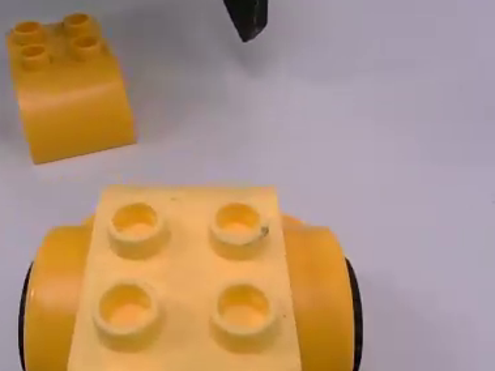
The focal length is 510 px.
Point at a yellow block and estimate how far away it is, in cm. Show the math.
Pixel: (68, 81)
Edge pixels: (17, 96), (120, 73)
Apparent size = √((120 − 17)² + (96 − 73)²) = 106 px
True size ≈ 3.1 cm
Distance from the camera = focal length × true size / apparent size = 510 × 3.1 / 106 = 14.9 cm
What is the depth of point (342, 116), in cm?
17.1
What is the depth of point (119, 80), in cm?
15.5
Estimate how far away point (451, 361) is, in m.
0.112
